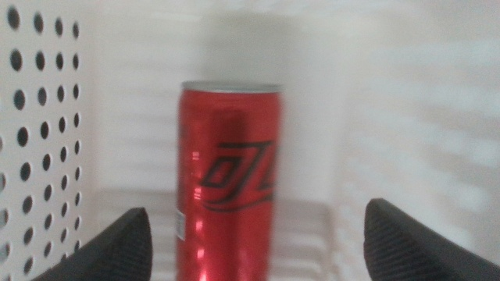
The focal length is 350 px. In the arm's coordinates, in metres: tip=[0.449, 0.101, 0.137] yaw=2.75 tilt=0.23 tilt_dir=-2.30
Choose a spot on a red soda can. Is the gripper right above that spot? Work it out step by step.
Red soda can: at (227, 187)
Spot straight below the gripper: (249, 183)
Error right in the picture: about -0.011 m
Error up in the picture: about 0.000 m
Picture right, in the arm's axes = (cos(yaw), sin(yaw)) = (cos(2.75), sin(2.75)) = (-0.924, 0.382)
Picture up, in the arm's axes = (-sin(yaw), cos(yaw)) = (-0.382, -0.924)
Move = error right * picture right + error up * picture up = -0.011 * (-0.924, 0.382) + 0.000 * (-0.382, -0.924) = (0.010, -0.004) m
New position = tip + move = (0.449, 0.101) + (0.010, -0.004) = (0.459, 0.097) m
Length of the move = sqrt(0.010^2 + (-0.004)^2) = 0.011 m
Lined up (within 0.02 m)? 0.011 < 0.02, so yes
